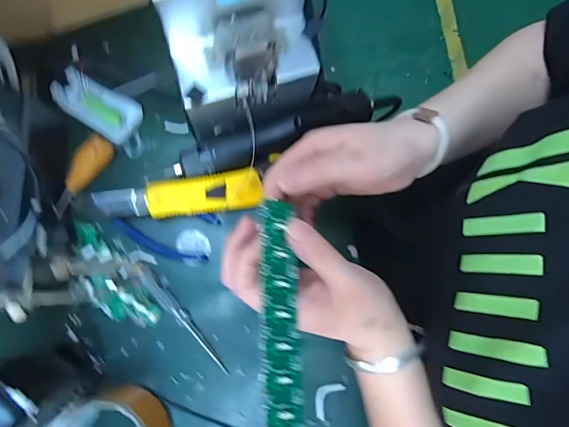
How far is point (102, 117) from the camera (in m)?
0.383
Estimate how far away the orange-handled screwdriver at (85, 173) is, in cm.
38.0
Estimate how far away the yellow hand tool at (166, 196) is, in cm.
37.1
